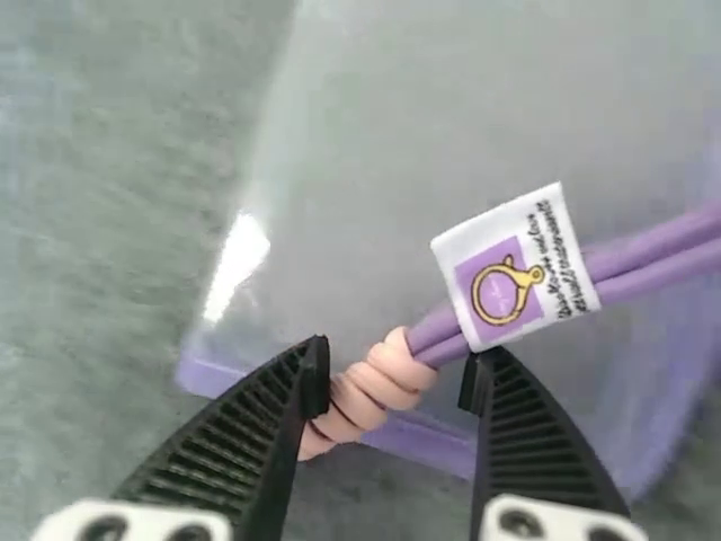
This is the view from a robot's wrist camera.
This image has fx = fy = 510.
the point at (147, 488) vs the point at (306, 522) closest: point at (147, 488)
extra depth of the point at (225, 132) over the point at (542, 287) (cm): 5
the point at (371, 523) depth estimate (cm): 14
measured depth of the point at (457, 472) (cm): 14
